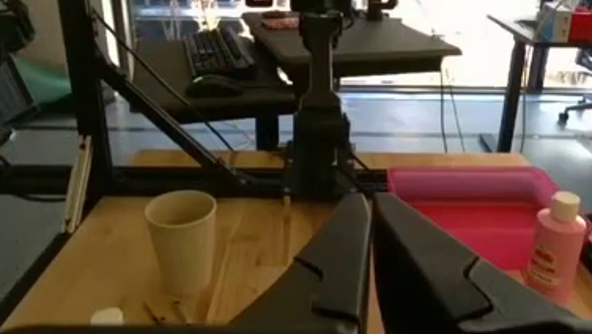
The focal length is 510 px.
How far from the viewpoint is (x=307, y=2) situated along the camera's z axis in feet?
1.85

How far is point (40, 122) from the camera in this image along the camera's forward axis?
323.5 centimetres

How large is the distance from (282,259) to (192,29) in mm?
3188

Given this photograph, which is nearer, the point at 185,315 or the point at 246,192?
the point at 185,315

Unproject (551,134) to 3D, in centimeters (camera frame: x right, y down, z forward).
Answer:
(159.5, -20.1, 309.2)

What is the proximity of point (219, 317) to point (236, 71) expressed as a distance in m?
0.69

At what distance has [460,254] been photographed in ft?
0.25

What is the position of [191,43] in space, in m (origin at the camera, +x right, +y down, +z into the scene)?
(-0.284, -0.339, 1.396)

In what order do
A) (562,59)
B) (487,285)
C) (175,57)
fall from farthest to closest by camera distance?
(562,59), (175,57), (487,285)

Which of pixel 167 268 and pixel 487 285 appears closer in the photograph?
pixel 487 285

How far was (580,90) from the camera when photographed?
3480 mm

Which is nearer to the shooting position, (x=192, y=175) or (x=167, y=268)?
(x=167, y=268)

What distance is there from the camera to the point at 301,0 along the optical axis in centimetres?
56.5

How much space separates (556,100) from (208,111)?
10.510ft

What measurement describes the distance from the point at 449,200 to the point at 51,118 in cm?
305.5

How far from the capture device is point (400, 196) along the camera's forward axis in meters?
0.81

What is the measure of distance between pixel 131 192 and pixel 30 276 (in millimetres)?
212

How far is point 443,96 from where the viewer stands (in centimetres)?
353.1

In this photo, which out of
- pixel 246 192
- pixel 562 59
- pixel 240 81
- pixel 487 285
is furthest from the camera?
pixel 562 59

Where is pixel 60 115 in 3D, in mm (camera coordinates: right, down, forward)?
(-1486, -331, 3319)

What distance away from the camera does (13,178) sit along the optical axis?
0.88 meters

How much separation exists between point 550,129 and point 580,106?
0.29 meters

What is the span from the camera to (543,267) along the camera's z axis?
0.55 meters
